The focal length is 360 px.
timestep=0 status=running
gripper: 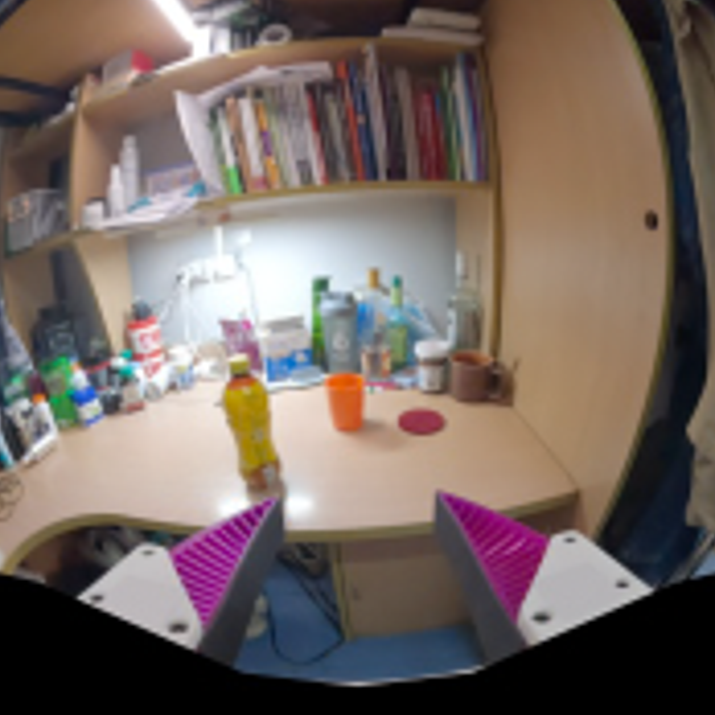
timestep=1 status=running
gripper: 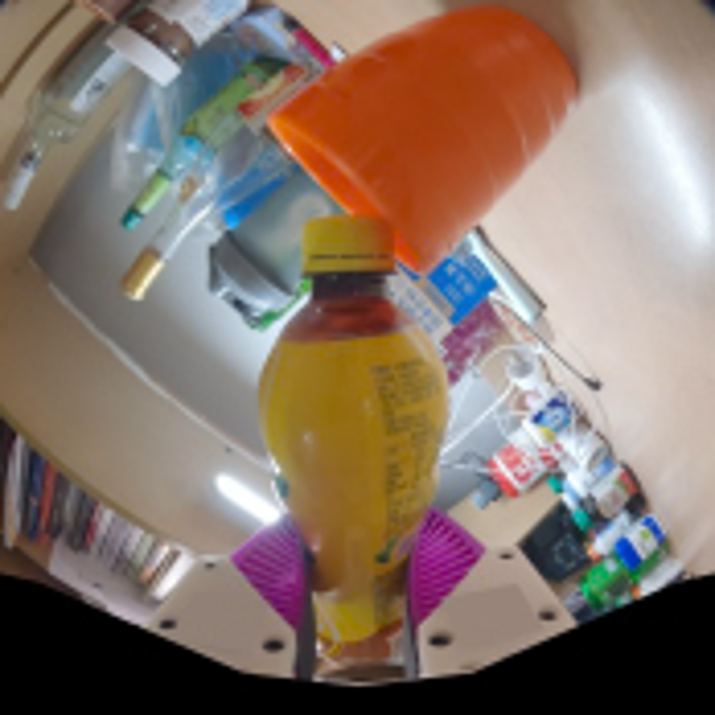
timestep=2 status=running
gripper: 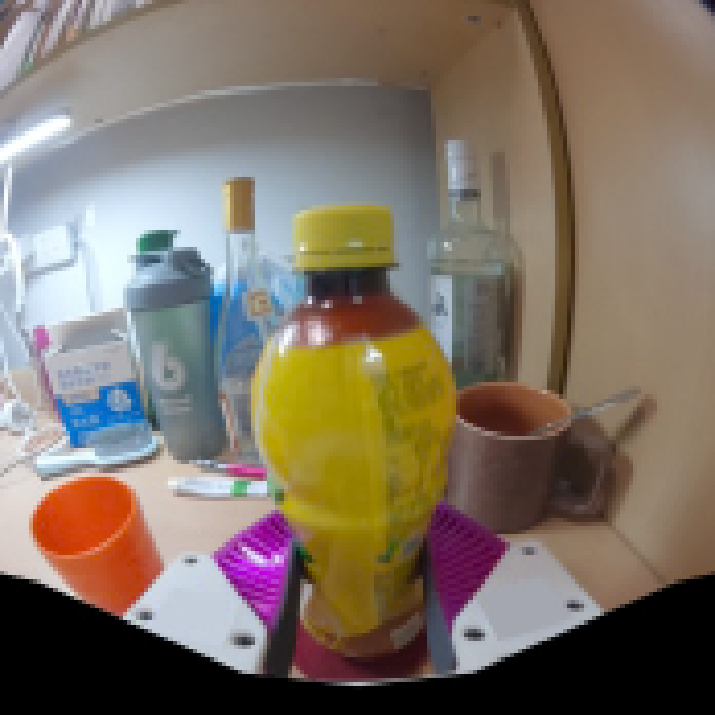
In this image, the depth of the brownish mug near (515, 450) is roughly 8.0 in.
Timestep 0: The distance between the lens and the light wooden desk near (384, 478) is 21.4 in.
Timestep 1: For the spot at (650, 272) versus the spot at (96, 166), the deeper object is the spot at (96, 166).
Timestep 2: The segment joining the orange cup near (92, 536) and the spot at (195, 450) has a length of 7.1 in.
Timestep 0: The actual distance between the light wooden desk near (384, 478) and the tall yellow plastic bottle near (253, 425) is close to 8.7 in.
